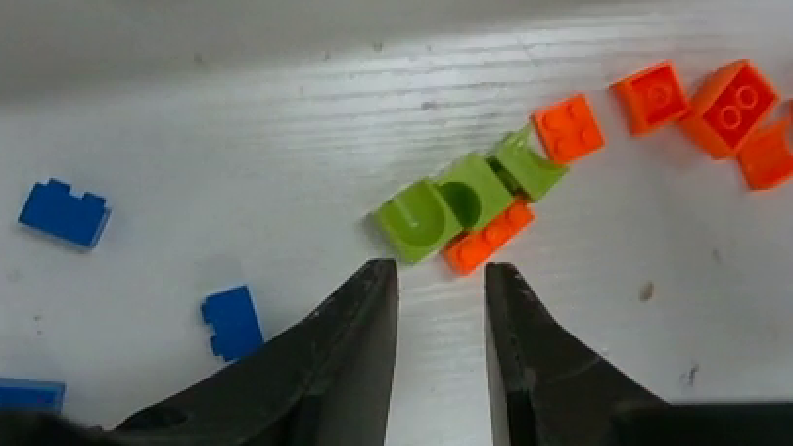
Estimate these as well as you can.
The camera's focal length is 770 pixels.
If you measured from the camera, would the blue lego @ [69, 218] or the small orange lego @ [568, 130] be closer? The blue lego, it seems.
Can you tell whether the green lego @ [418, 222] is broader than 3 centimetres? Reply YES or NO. NO.
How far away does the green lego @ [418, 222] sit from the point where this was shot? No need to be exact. It's about 19 centimetres away.
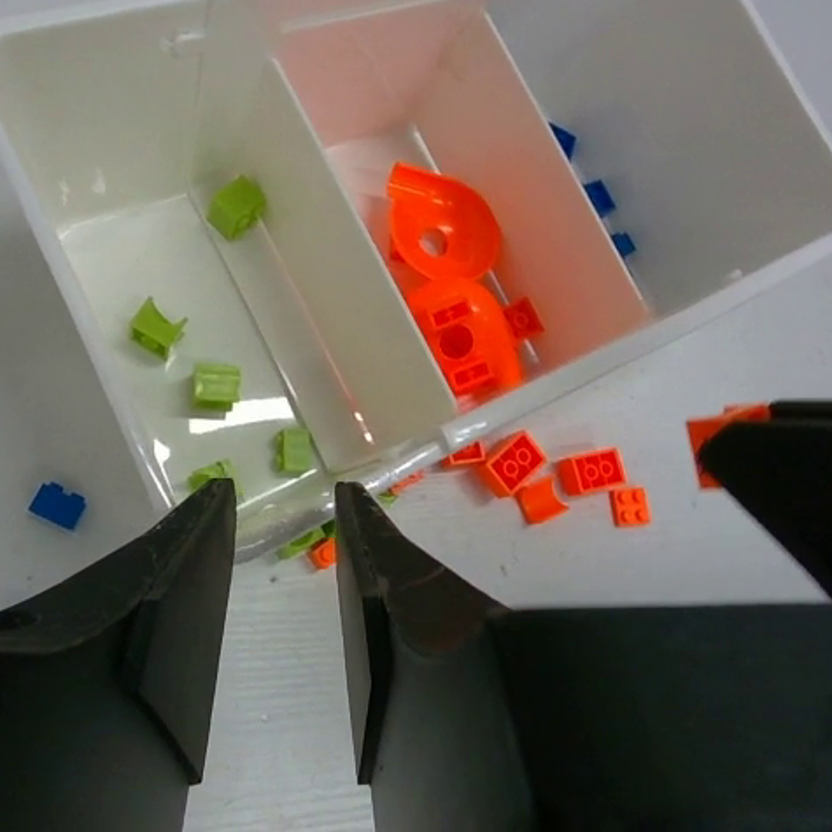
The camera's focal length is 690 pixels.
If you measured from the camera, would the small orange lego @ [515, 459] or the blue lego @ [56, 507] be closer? The blue lego, it seems.
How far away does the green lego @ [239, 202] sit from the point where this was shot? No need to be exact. It's about 25 centimetres away.
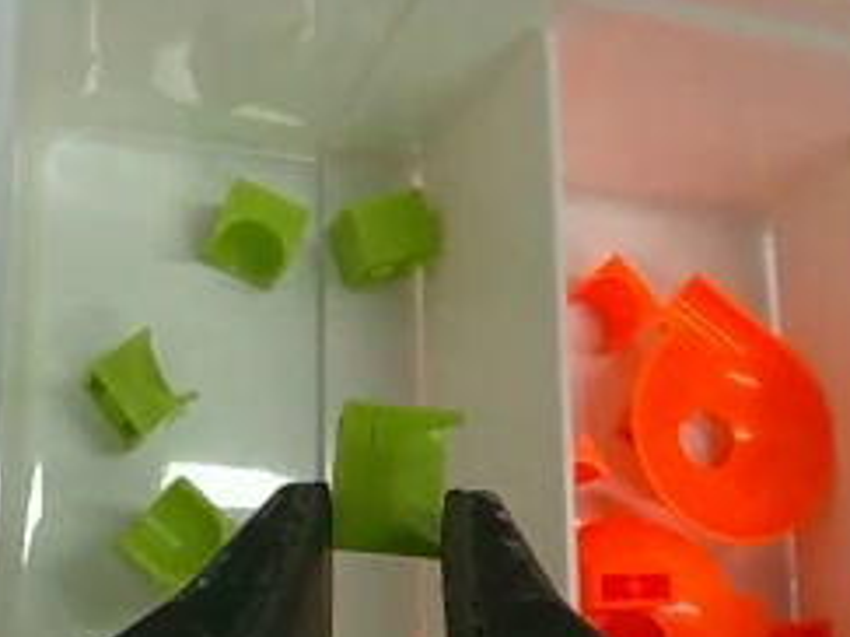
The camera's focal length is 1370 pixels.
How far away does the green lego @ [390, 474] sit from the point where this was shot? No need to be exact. It's about 16 centimetres away.
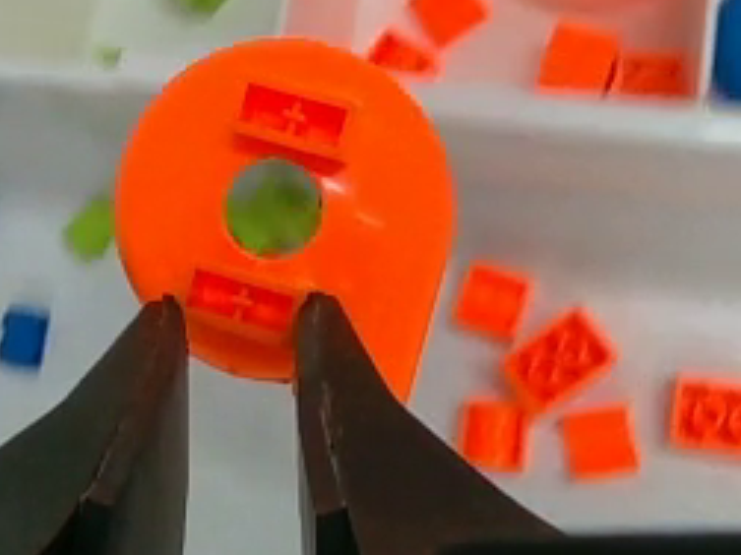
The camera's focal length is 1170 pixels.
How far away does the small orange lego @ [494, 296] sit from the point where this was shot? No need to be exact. It's about 28 centimetres away.
